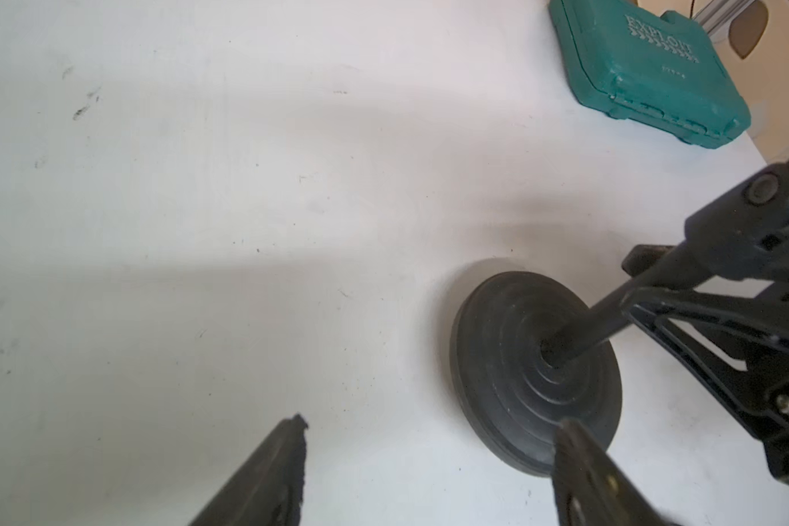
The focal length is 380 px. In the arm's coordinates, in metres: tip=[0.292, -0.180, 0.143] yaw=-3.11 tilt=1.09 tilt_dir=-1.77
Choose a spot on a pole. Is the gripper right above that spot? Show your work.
Pole: pixel (590, 325)
Where the gripper would land: (328, 464)
Gap right in the image ≈ 0.111 m
Gap up in the image ≈ 0.057 m
Image right, in the arm's axes = (cos(yaw), sin(yaw)) = (cos(-3.11), sin(-3.11)) = (-1.000, -0.032)
Image up, in the arm's axes = (-sin(yaw), cos(yaw)) = (0.032, -1.000)
Move = gap right × image right + gap up × image up = 0.111 × (-1.000, -0.032) + 0.057 × (0.032, -1.000) = (-0.109, -0.061) m
New position = tip + move = (0.292, -0.180) + (-0.109, -0.061) = (0.183, -0.241) m
Length of the move = √((-0.109)² + (-0.061)²) = 0.125 m
Lined up (within 0.02 m)? 0.125 ≥ 0.02, so no
